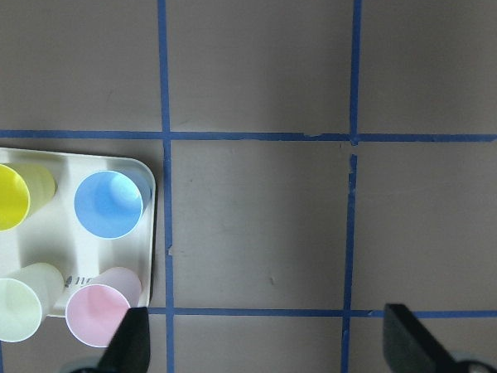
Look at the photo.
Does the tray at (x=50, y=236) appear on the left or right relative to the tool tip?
left
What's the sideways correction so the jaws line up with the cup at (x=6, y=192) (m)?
left by 0.297 m
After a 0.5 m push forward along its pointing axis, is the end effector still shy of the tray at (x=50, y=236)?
no
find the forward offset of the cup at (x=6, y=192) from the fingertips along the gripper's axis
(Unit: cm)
31.5 cm
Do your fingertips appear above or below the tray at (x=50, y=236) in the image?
below
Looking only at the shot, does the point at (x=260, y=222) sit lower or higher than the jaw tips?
higher
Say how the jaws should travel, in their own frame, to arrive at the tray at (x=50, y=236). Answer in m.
left by 0.257 m, then down by 0.062 m, then forward by 0.341 m
